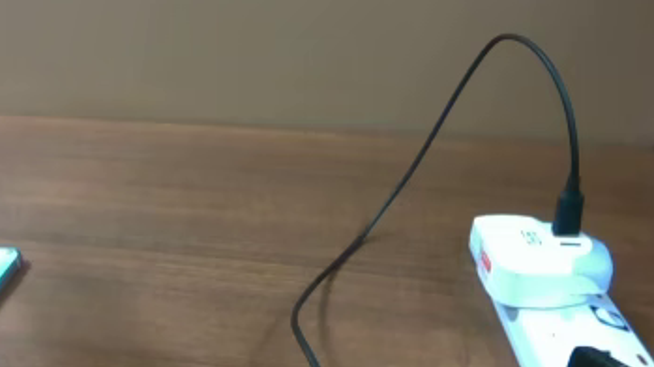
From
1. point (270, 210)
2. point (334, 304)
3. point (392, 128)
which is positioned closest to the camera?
point (334, 304)

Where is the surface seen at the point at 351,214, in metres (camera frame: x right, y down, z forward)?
(0.019, 0.024, 0.496)

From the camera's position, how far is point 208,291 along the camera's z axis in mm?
399

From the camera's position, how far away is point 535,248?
362 millimetres

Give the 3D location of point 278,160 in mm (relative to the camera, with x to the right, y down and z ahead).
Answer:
(-47, -23, 575)

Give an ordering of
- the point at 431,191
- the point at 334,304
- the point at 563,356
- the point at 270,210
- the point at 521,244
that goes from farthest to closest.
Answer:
the point at 431,191, the point at 270,210, the point at 334,304, the point at 521,244, the point at 563,356

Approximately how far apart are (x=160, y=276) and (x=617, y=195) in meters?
0.390

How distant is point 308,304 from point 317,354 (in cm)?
4.4

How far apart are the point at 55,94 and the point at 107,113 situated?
0.061 metres

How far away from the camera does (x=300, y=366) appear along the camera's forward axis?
349 millimetres

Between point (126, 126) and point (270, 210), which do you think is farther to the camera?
point (126, 126)

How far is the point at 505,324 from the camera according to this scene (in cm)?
37.5

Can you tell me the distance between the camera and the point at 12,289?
388 millimetres

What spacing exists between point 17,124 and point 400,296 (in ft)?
1.483

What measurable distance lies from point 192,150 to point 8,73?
0.779 feet

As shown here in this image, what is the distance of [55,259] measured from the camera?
0.419 m

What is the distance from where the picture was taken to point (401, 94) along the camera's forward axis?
0.627m

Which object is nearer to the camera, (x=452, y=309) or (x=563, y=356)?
(x=563, y=356)

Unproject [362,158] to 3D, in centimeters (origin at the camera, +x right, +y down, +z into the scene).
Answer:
(3.3, -2.5, 58.8)

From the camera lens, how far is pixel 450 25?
592 millimetres

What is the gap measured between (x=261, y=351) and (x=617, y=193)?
14.07 inches

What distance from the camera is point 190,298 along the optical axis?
393 millimetres

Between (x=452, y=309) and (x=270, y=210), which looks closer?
(x=452, y=309)
